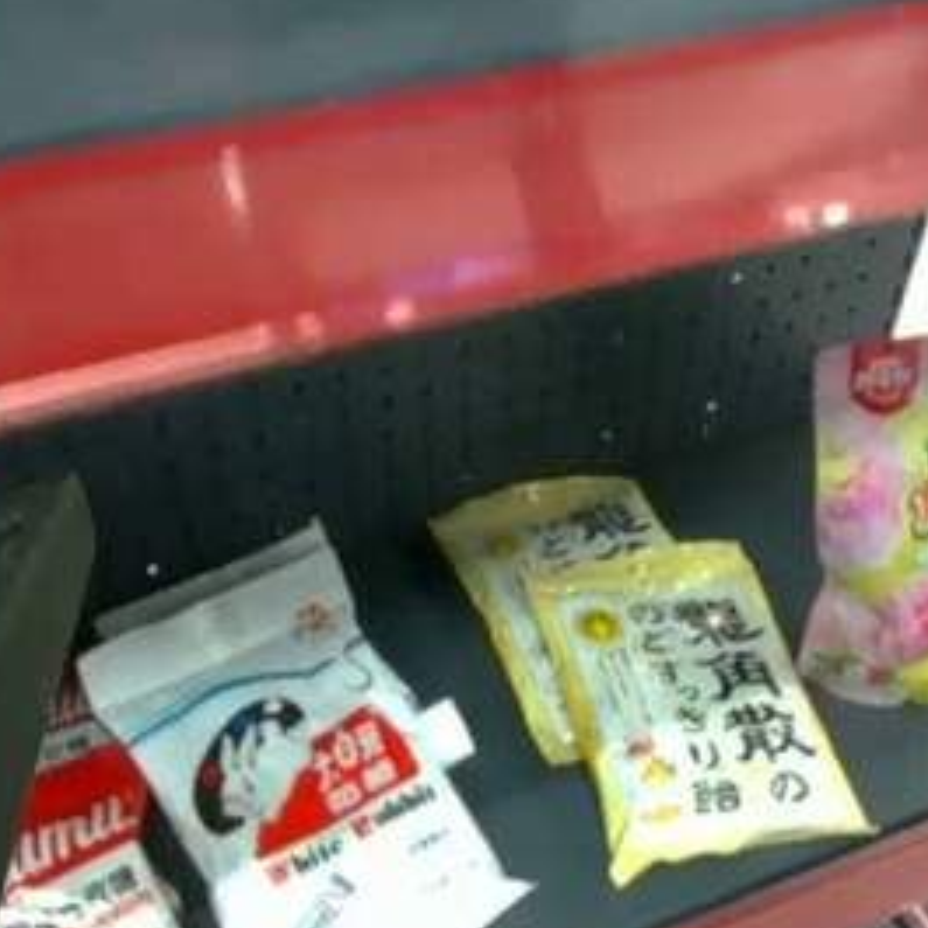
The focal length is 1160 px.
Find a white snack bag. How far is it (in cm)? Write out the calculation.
Pixel: (250, 695)
Edge pixels: (194, 856), (425, 740)
Span in the image = √((425 − 194)² + (856 − 740)²) = 258 px
True span ≈ 11.9 cm
Depth = focal length × true span / span in the image = 1160 × 11.9 / 258 = 53.5 cm
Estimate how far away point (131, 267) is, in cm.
19.5
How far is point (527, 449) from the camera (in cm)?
70.2
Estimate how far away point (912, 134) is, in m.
0.24
